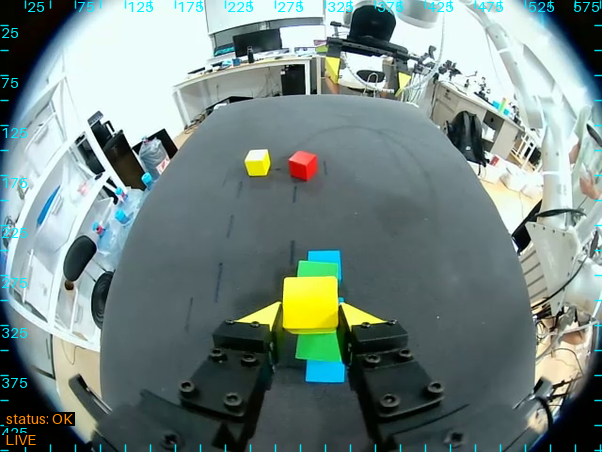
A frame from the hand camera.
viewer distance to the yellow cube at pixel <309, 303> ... 102 millimetres
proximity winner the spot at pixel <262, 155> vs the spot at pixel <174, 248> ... the spot at pixel <174, 248>
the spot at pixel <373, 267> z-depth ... 208 millimetres
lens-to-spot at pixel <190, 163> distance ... 337 millimetres
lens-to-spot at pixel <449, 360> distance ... 137 millimetres
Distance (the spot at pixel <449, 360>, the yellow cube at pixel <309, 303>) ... 185 millimetres
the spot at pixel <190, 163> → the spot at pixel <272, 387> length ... 405 millimetres
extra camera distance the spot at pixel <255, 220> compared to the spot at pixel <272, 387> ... 109 millimetres
